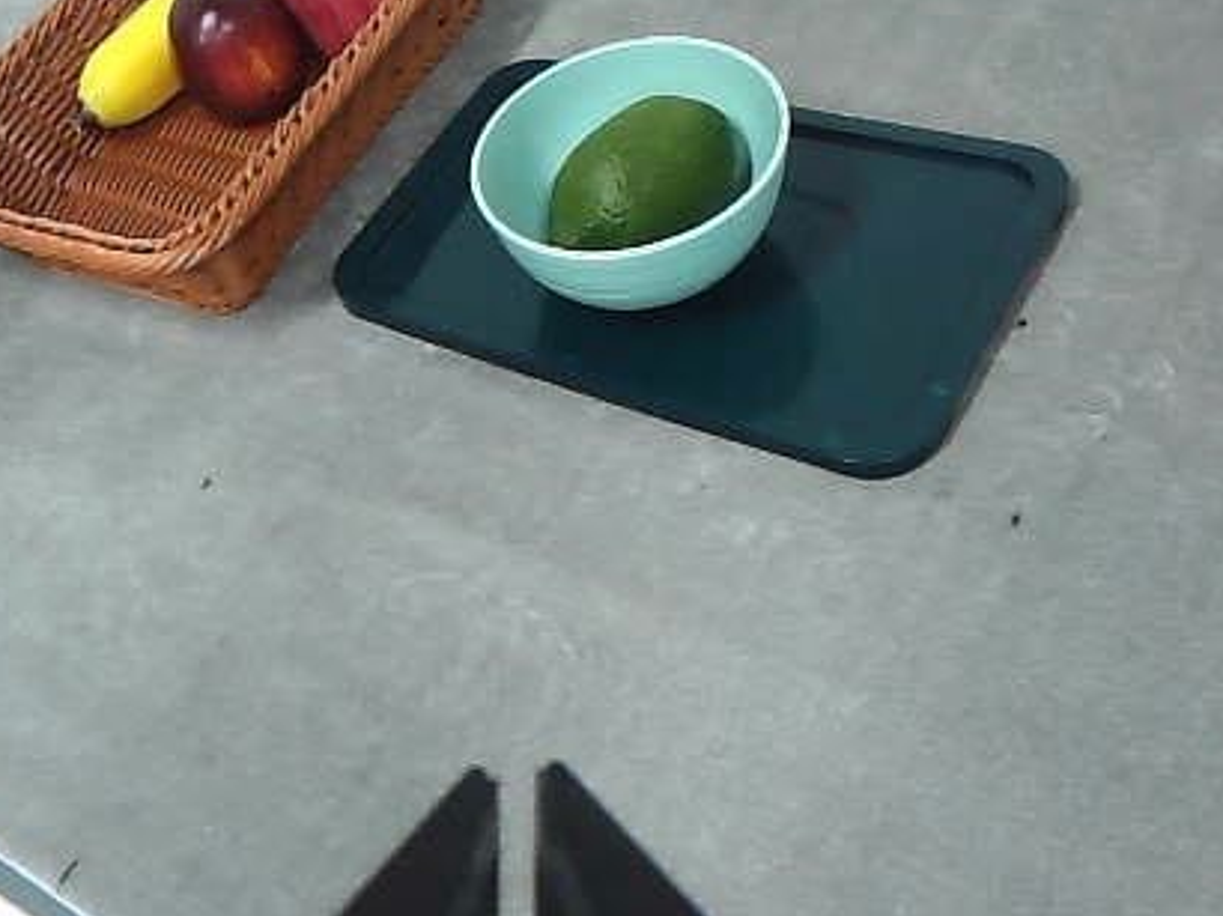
The brown wicker basket at (210,225) stays where it is. Does the avocado at (669,162) need to be moved left or right to reach it?
[A] right
[B] left
B
If the robot picked up the black rectangular tray at (839,350), which way would it have to carry it in the image to reach the bowl at (529,135), down or up?
[A] down
[B] up
B
Which way, left or right, should the bowl at (529,135) be dragged across the image to reach the black rectangular tray at (839,350)?
[A] right
[B] left
A
Is the bowl at (529,135) too wide for the fingers, given they open to 6.4 cm?
[A] Yes
[B] No
A
